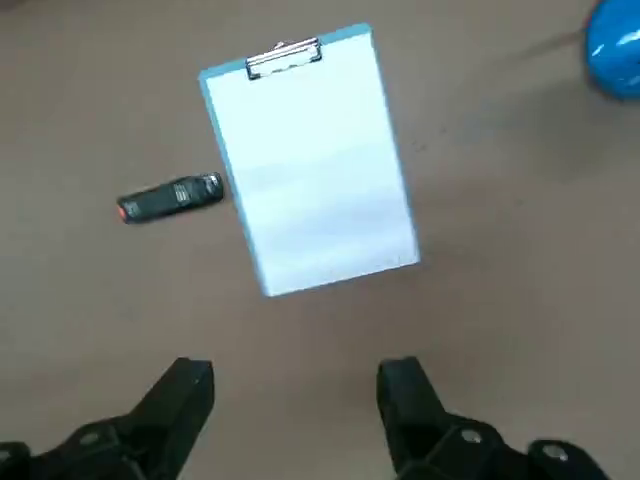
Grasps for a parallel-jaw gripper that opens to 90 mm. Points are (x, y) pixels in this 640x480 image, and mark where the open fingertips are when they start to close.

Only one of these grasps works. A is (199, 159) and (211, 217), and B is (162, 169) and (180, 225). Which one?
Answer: B

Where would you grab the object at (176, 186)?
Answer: [[160, 177], [174, 220]]

